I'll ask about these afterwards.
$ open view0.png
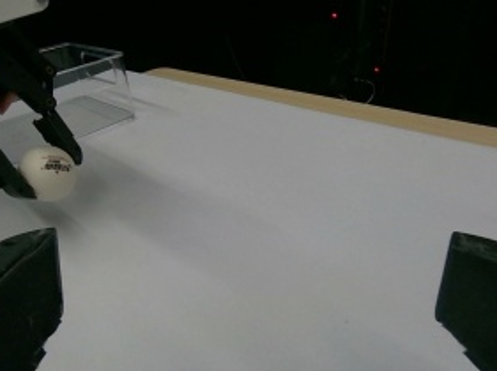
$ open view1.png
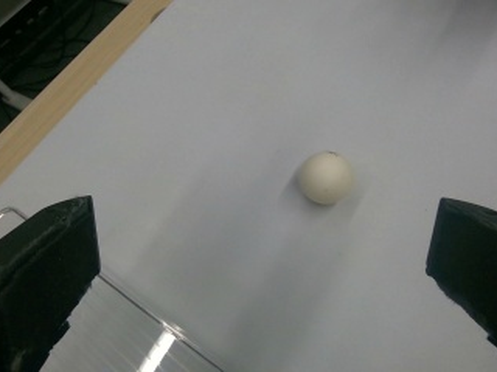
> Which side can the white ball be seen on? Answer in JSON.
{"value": "right"}
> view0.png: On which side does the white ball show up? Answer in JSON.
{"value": "left"}
